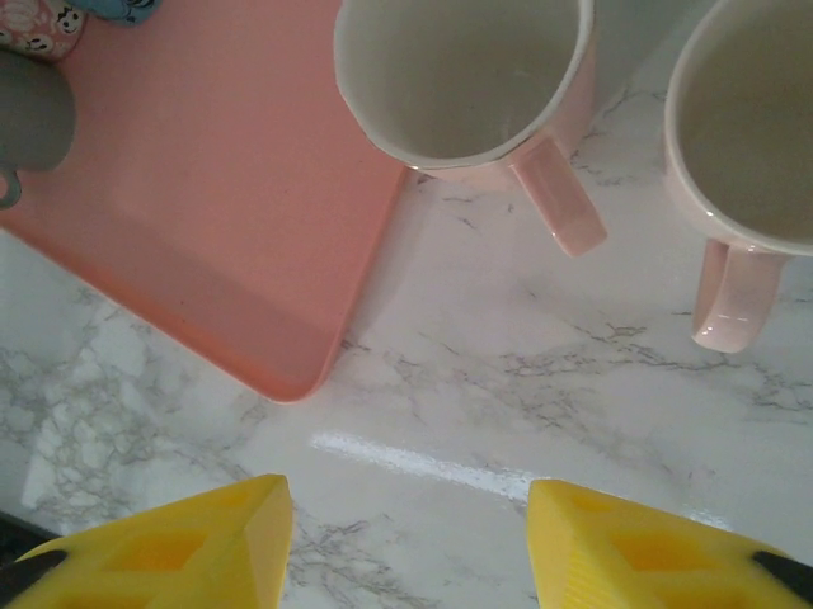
Query: On the screen, to get to the handle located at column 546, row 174, which vertical direction does the pink patterned mug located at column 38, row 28 need to take?
[A] down
[B] up
Result: [A] down
Query: Relative to the camera, is the pink patterned mug closer or farther than the handle?
[A] farther
[B] closer
Result: [A] farther
Query: In the wrist camera image, does the pink patterned mug need to be moved right or left to be at the handle?
[A] left
[B] right
Result: [B] right
